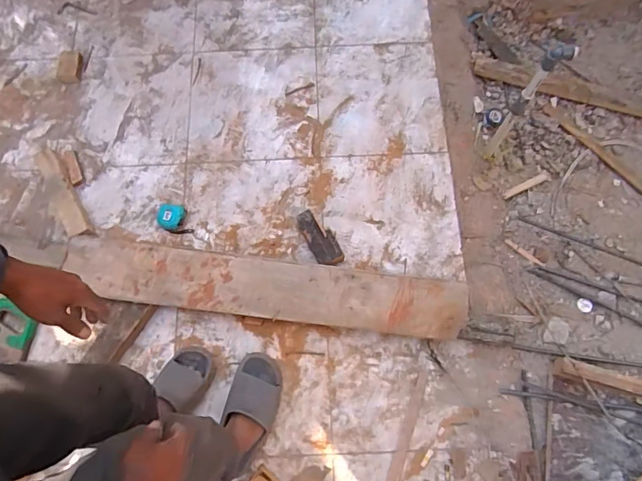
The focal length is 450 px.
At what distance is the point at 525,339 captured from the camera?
124.1 cm

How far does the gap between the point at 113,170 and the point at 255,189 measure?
17.68 inches

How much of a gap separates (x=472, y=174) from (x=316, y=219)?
0.494 meters

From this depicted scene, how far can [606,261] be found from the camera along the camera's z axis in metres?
1.302

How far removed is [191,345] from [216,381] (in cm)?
11.8

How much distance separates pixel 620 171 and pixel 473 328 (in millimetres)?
744

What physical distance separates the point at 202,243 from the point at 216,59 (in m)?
0.654

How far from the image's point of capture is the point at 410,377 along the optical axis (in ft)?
3.834

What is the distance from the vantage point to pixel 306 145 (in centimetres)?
139.2

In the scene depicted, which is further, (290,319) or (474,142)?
(474,142)

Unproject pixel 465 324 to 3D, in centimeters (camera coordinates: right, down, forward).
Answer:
(36.3, 21.1, 114.5)

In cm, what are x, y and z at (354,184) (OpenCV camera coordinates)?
(9.8, -16.5, 133.7)

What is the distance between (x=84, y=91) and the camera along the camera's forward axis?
147.2cm

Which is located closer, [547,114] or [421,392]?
[421,392]

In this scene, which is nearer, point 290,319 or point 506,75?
point 290,319

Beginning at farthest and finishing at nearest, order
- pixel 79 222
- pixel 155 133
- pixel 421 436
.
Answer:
pixel 155 133 > pixel 79 222 > pixel 421 436

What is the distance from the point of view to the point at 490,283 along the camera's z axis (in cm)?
125.9

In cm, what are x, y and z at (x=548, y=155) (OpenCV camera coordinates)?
(71.2, -26.7, 141.5)

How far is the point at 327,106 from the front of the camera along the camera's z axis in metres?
1.429

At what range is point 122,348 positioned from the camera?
1.204 meters

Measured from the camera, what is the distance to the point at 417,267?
125.9cm

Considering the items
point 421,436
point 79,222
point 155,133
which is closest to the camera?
point 421,436

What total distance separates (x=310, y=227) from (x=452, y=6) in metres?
0.961
